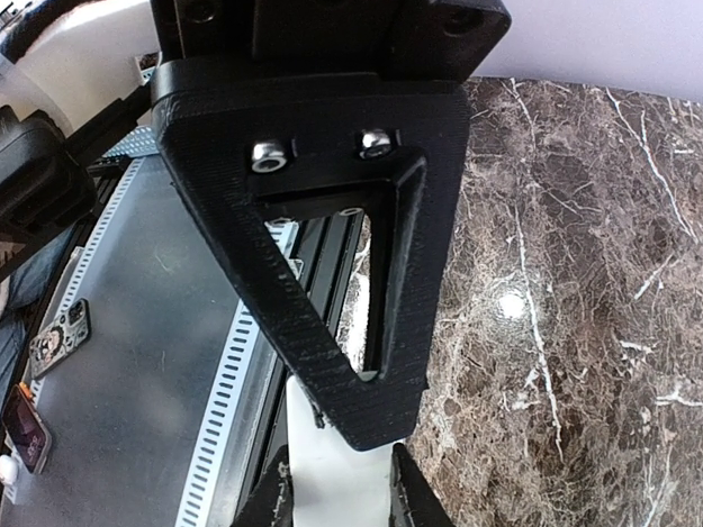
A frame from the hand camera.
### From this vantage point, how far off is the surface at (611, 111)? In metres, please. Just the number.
0.456

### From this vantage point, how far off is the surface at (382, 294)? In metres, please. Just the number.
0.087

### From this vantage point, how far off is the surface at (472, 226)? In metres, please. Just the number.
0.423

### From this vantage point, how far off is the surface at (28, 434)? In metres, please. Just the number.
0.407

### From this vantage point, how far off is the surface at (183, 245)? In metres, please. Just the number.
0.509

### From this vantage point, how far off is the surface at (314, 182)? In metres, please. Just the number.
0.079

